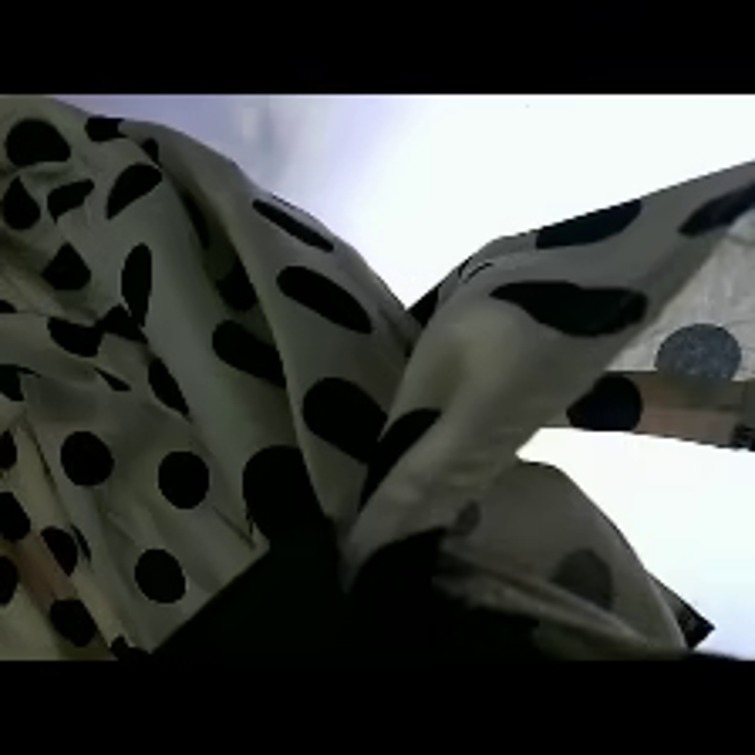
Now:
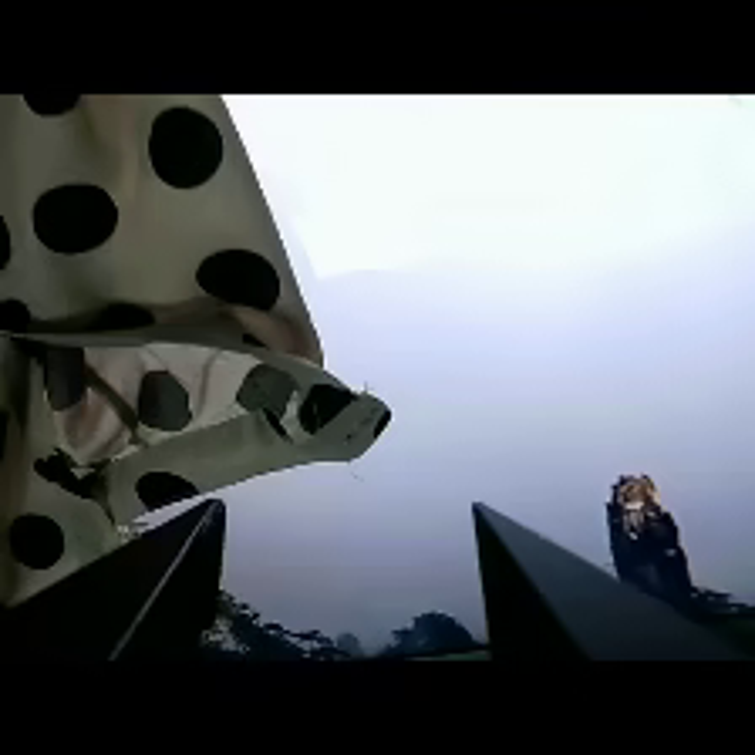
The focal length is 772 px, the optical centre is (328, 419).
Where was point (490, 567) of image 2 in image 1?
on the gripper
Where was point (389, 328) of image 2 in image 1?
out of view
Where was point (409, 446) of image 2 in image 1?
out of view
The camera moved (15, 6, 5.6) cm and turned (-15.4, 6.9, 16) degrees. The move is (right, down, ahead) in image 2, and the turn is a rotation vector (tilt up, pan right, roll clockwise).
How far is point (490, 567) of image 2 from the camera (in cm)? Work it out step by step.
Match in image 1: it moves with the camera, so can't triangulate
Depth by eye ≈ 18.0 cm
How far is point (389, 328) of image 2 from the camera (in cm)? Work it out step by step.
Match in image 1: out of view, so can't triangulate
Depth by eye ≈ 28.8 cm
